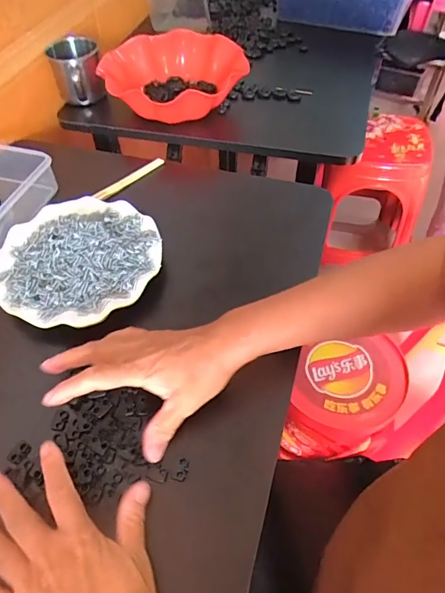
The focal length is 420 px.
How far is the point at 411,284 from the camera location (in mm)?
368

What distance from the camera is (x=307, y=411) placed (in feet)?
2.589

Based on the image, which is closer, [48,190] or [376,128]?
[48,190]

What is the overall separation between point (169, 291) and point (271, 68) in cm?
58.9

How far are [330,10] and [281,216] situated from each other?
584mm

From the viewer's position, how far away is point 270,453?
0.352 metres

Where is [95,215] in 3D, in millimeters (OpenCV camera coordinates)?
(-156, -100, 511)

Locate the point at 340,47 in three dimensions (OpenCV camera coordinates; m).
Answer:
(0.249, -0.526, 0.901)

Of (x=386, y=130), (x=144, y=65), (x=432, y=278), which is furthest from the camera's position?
(x=386, y=130)

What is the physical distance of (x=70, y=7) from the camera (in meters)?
0.742

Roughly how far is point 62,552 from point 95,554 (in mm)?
23

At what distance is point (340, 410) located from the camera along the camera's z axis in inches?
31.43

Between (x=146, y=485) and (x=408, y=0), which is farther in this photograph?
(x=408, y=0)

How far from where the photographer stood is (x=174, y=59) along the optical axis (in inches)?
30.28

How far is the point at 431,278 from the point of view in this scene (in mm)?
365

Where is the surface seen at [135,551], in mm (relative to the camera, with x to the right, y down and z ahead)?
(-61, 177, 287)

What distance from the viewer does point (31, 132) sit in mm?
708

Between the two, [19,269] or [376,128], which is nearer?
[19,269]

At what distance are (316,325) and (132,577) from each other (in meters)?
0.239

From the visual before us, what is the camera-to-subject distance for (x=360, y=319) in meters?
0.379

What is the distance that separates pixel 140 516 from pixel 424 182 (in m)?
1.154

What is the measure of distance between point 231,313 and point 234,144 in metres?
0.354

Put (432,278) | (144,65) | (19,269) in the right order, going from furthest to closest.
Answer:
(144,65) → (19,269) → (432,278)
